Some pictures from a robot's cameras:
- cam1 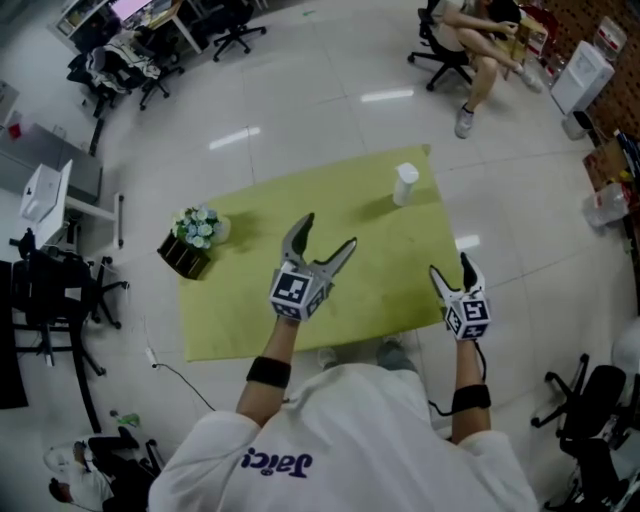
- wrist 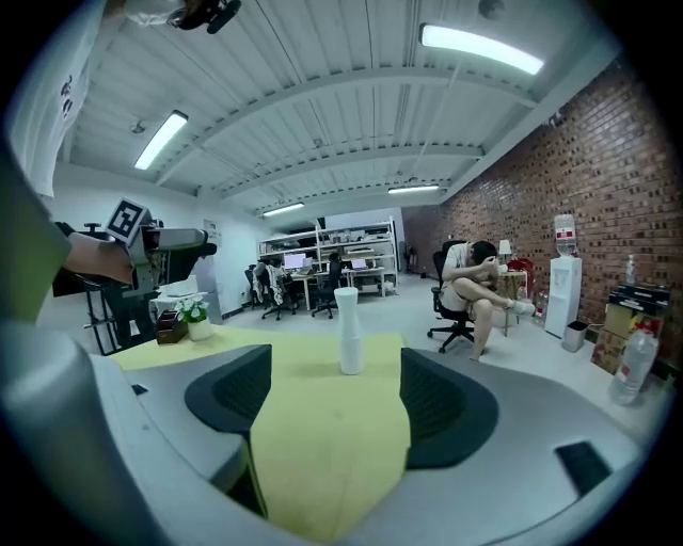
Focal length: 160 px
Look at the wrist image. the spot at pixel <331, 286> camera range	2.7 metres
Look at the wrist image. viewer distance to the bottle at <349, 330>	0.3 metres
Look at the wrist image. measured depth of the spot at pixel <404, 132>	1.9 metres
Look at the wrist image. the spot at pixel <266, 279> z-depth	2.8 metres
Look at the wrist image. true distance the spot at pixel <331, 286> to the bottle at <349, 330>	2.4 metres
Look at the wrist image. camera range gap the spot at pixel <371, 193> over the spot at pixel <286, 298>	0.6 metres
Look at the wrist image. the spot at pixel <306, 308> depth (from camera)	3.3 metres
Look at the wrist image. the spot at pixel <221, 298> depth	2.9 metres
